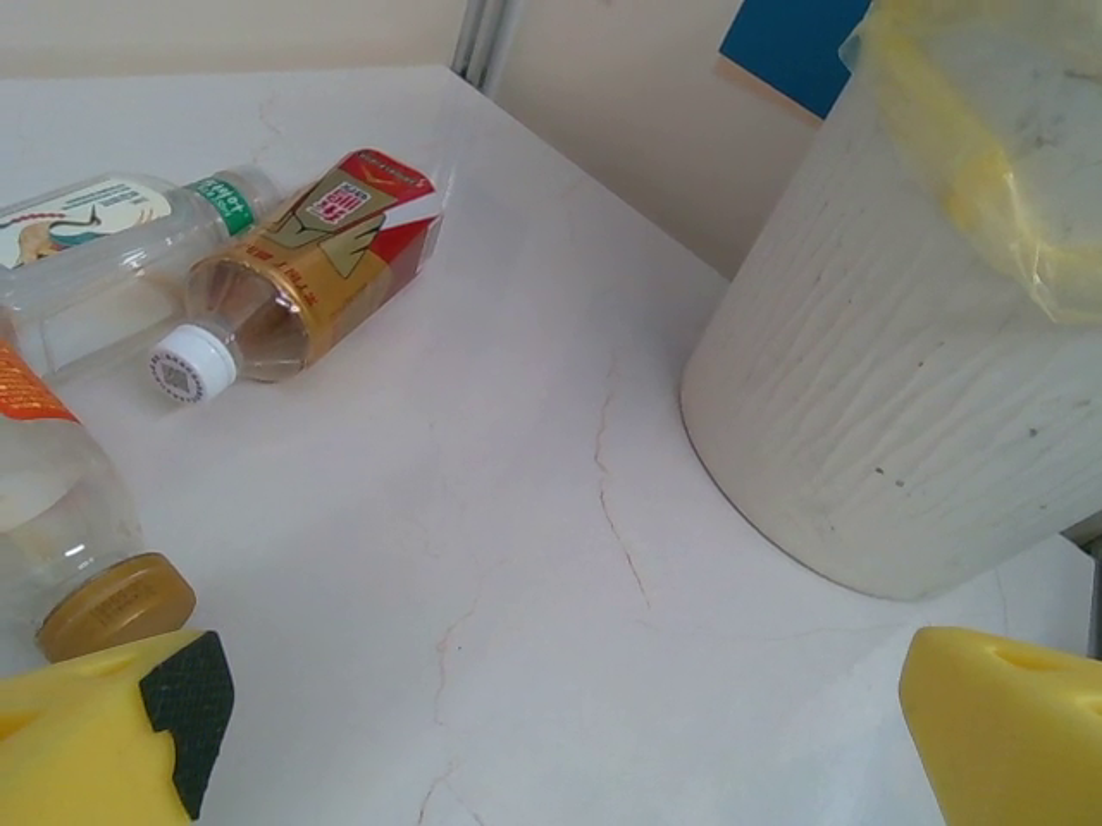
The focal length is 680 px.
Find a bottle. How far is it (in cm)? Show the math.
Pixel: (272, 300)
Opposite edges: (256, 230), (336, 341)
Size in pixels = √((336 - 256)² + (341 - 230)²) = 137 px
Real size ≈ 6.0 cm
Distance = focal length × real size / size in pixels = 680 × 6.0 / 137 = 29.8 cm
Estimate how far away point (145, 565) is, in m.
0.208
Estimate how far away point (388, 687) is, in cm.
25.0
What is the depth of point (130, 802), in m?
0.074
